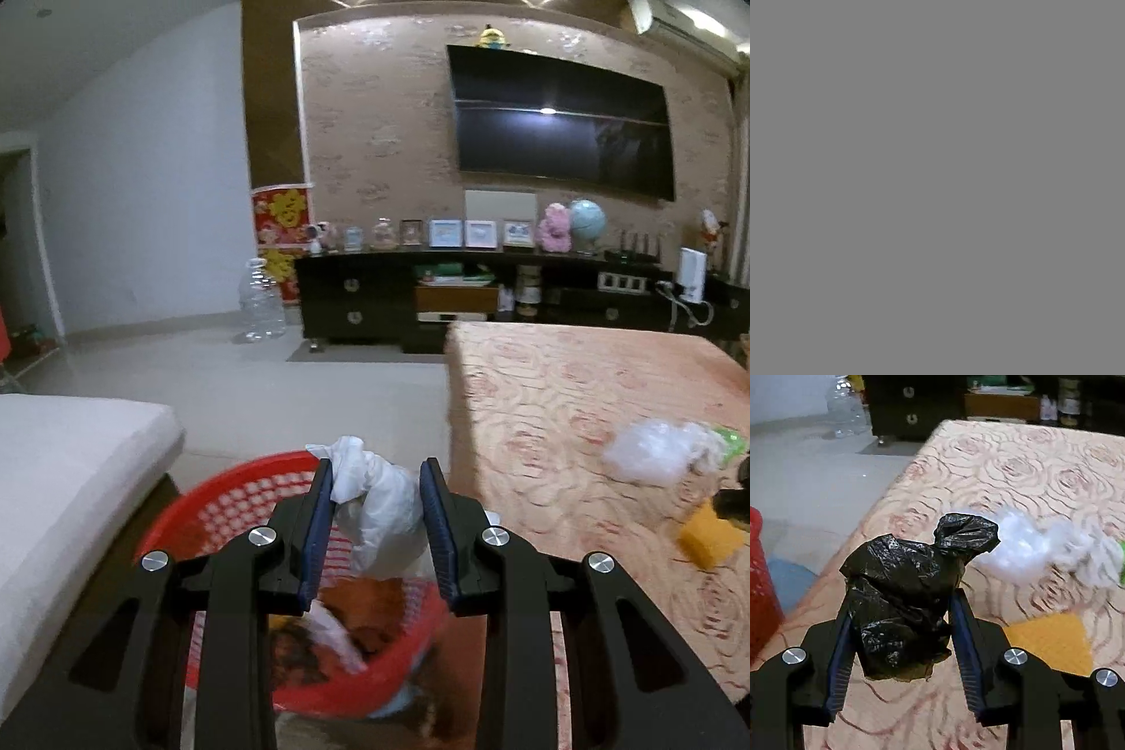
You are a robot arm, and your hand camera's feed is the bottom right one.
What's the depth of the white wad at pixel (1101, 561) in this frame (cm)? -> approx. 25.7 centimeters
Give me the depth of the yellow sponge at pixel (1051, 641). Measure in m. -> approx. 0.220 meters
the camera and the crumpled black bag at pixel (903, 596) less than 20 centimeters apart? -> yes
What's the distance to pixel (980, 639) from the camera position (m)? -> approx. 0.089 meters
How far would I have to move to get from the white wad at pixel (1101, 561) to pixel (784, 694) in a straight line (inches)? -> approx. 10.7 inches
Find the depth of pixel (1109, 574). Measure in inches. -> approx. 10.2 inches
